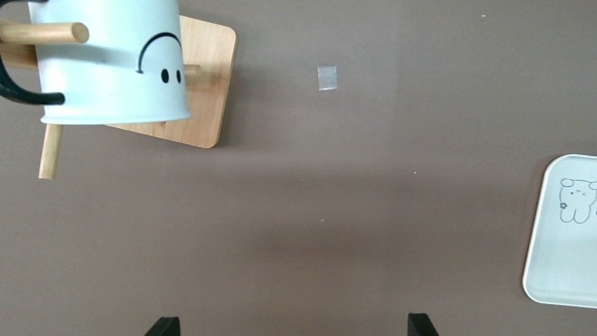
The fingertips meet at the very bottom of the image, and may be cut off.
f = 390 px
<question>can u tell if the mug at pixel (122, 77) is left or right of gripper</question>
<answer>Left.</answer>
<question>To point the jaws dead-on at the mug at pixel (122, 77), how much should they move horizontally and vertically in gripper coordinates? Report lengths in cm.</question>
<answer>Left: 11.0cm, up: 11.7cm.</answer>
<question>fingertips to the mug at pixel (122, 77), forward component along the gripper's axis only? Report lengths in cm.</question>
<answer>7.9cm.</answer>
